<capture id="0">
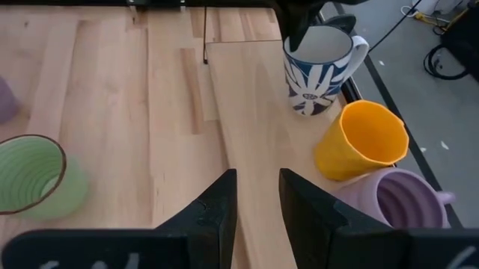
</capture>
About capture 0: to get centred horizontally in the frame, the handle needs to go left.
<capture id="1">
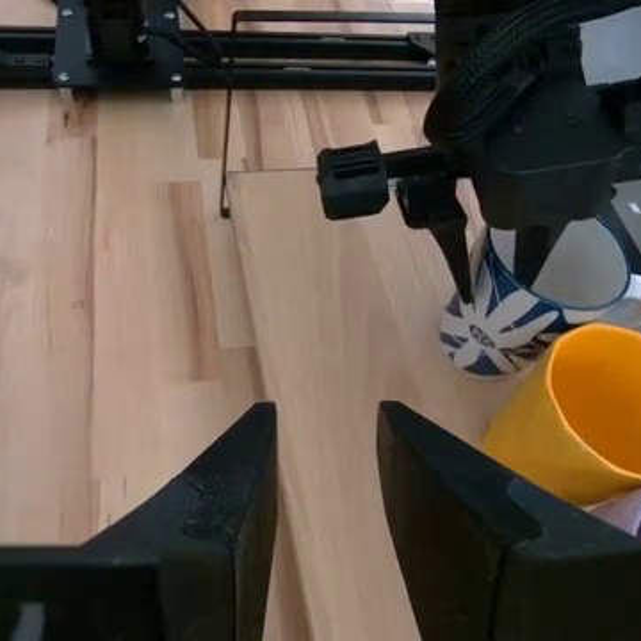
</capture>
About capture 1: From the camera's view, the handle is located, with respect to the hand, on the right.
